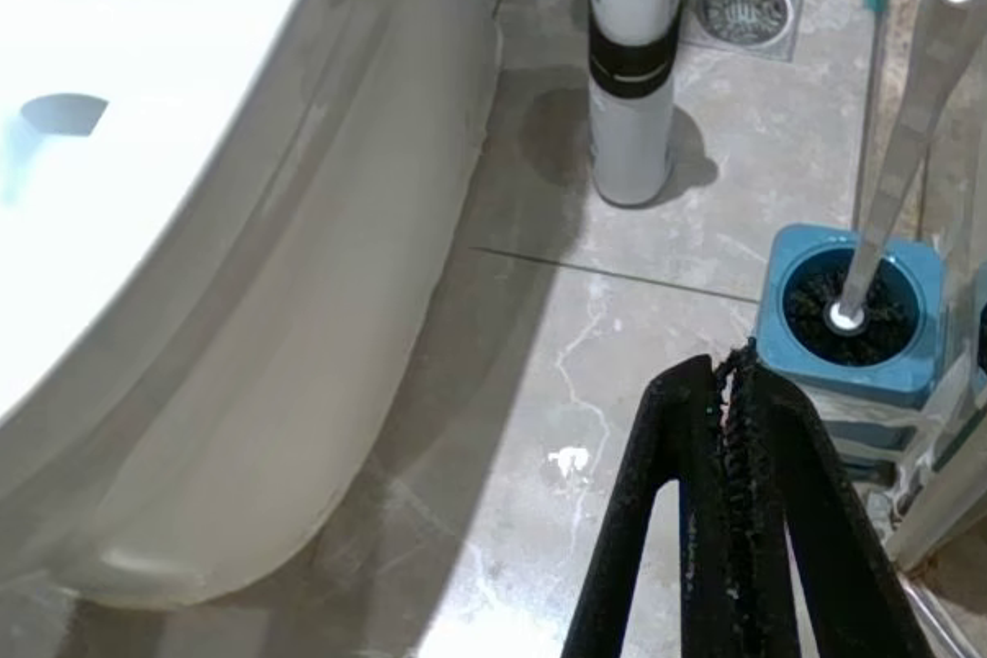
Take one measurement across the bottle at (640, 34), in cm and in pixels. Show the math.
True size ≈ 5.6 cm
Edge pixels: (589, 30), (676, 37)
Apparent size = sqrt((676 - 589)^2 + (37 - 30)^2) = 87 px
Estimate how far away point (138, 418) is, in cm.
41.7
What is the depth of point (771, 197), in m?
0.826
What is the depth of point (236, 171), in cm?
38.9
